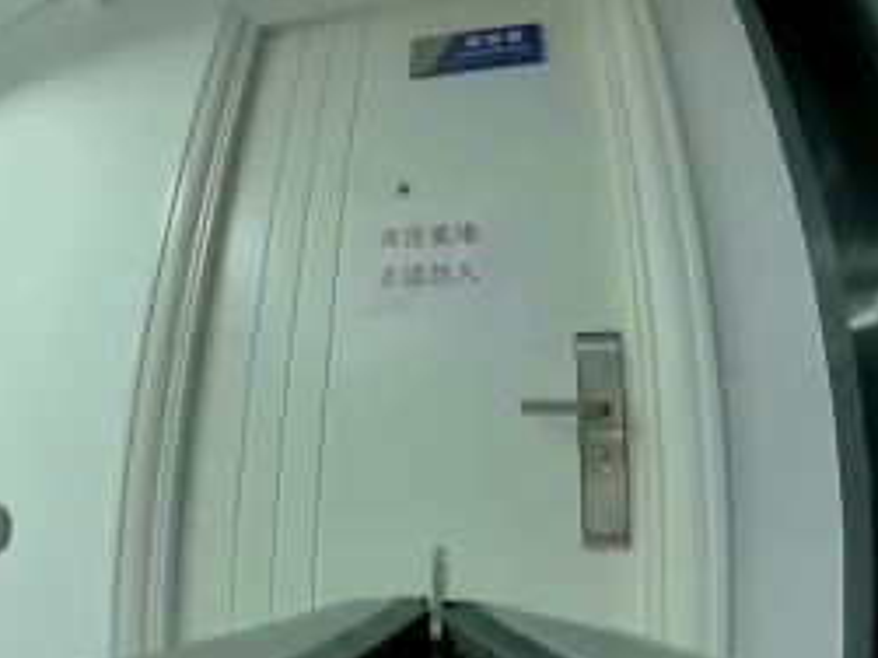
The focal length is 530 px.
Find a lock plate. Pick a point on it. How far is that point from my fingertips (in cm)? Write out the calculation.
Where the fingertips would meet: at (407, 575), depth: about 10.7 cm
Lock plate: at (596, 432), depth: about 76.4 cm
Forward = object depth - fingertip depth = 76.4 - 10.7 = 65.7 cm
Right of the fingertips: about 24.0 cm
Down from the fingertips: about 10.5 cm
Straight-line distance = sqrt(forward^2 + right^2 + down^2) = sqrt(65.7^2 + 24.0^2 + 10.5^2) = 70.7 cm
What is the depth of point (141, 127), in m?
1.240
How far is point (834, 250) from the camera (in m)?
0.663
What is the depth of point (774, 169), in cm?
79.3
